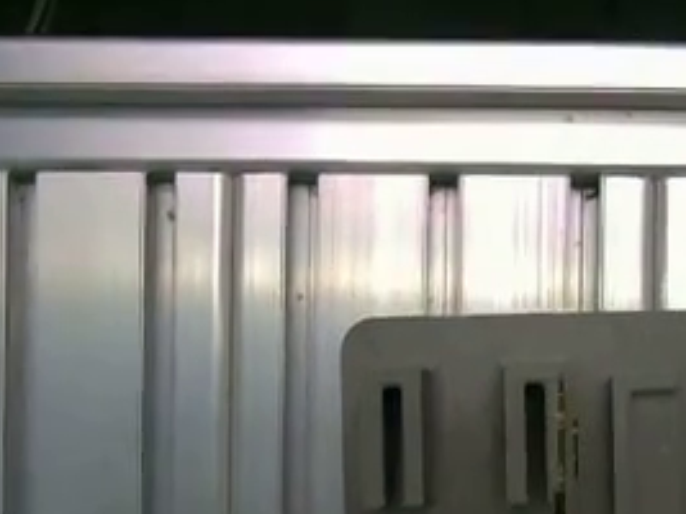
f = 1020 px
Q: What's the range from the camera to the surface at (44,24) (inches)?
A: The depth is 48.3 inches.
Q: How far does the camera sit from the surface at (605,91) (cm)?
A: Close to 28.7 centimetres.
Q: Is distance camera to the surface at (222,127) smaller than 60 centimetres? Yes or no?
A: yes
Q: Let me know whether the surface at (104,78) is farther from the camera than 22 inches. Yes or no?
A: no
